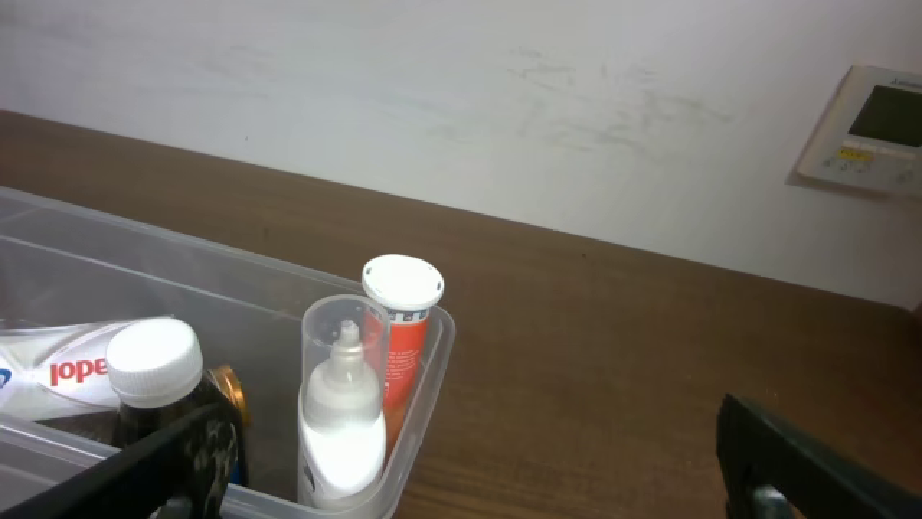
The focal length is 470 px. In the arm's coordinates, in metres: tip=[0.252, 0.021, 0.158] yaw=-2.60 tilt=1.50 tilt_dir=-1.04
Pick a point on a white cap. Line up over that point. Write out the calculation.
White cap: pixel (154, 352)
Spot straight below the gripper: below the picture
Gap right in the picture ≈ -0.104 m
Gap up in the picture ≈ 0.067 m
Picture right, in the arm's axes = (cos(yaw), sin(yaw)) = (cos(-2.60), sin(-2.60)) = (-0.857, -0.516)
Picture up, in the arm's axes = (-sin(yaw), cos(yaw)) = (0.516, -0.857)
Move = gap right × picture right + gap up × picture up = -0.104 × (-0.857, -0.516) + 0.067 × (0.516, -0.857) = (0.124, -0.004) m
New position = tip + move = (0.252, 0.021) + (0.124, -0.004) = (0.376, 0.017) m
Length of the move = √(0.124² + (-0.004)²) = 0.124 m
Lined up before moving (within 0.02 m)? 0.124 ≥ 0.02, so no
